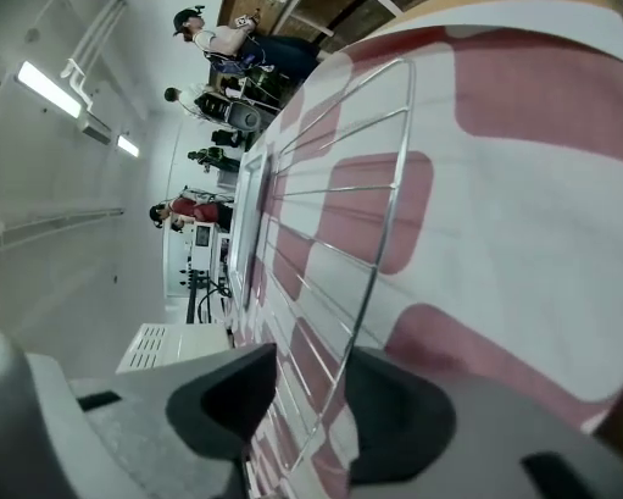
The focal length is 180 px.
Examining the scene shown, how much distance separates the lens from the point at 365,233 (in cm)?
11.3

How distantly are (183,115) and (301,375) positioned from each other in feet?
20.686

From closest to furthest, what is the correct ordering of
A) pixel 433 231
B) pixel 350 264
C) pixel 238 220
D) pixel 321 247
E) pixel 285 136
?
1. pixel 433 231
2. pixel 350 264
3. pixel 321 247
4. pixel 285 136
5. pixel 238 220

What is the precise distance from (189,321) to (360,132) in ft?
6.769

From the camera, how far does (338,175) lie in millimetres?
140

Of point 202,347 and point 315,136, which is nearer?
point 315,136

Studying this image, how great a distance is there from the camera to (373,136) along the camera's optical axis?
108mm

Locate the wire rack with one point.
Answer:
(390, 217)

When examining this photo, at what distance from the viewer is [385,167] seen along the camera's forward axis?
10.0 centimetres

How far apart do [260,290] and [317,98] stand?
0.279m

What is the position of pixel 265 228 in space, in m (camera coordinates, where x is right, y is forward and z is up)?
(-0.075, 0.293, 0.034)

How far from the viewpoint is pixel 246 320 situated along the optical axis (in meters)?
0.350

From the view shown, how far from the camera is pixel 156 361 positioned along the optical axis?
0.984ft

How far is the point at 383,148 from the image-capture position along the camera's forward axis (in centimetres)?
10.1

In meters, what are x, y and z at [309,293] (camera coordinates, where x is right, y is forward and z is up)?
(-0.002, 0.163, -0.040)

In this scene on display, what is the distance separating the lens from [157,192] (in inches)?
165.29

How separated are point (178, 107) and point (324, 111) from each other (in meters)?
6.246

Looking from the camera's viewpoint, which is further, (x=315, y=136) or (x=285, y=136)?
(x=285, y=136)
